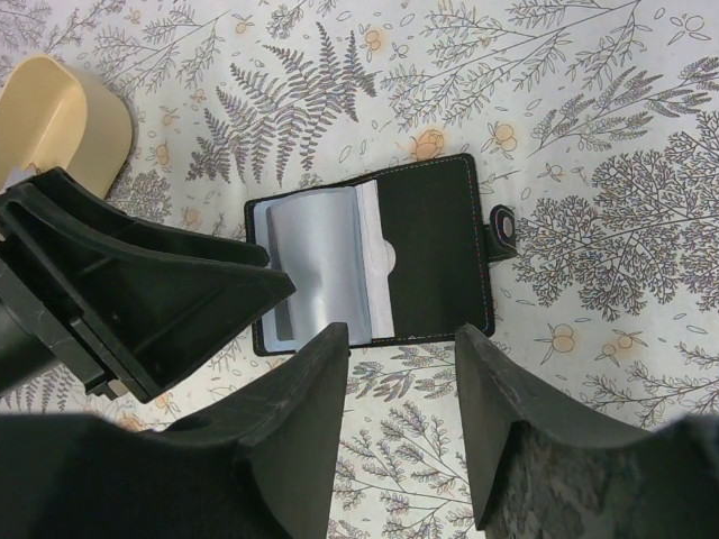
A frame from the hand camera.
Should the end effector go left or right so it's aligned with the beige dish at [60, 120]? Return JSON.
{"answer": "left"}
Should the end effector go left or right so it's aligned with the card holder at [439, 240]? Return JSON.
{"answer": "right"}
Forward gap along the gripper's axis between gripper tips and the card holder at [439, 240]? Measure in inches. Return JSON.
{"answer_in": 4.3}
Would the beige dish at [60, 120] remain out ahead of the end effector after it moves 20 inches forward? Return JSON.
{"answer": false}
